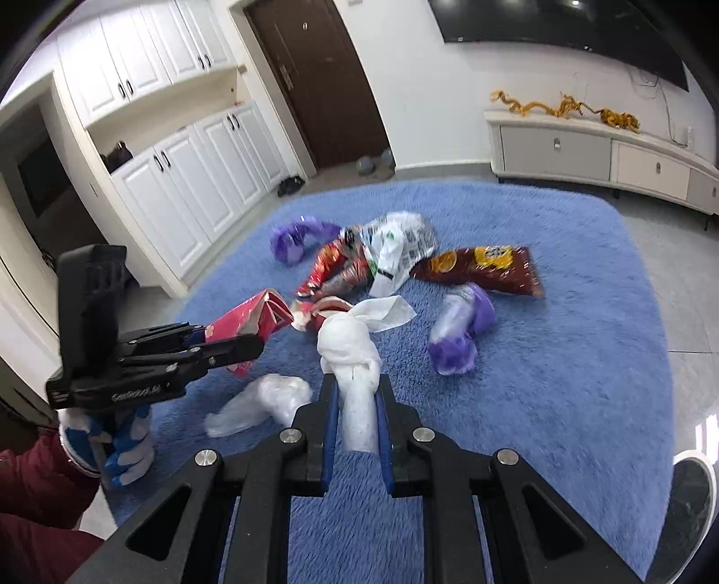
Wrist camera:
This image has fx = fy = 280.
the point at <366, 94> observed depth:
1694 millimetres.
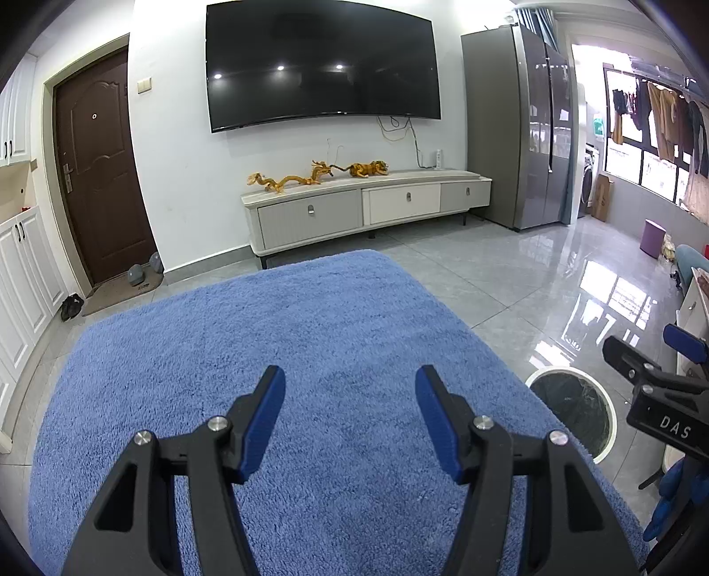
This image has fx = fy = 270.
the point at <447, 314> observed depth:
309 millimetres.
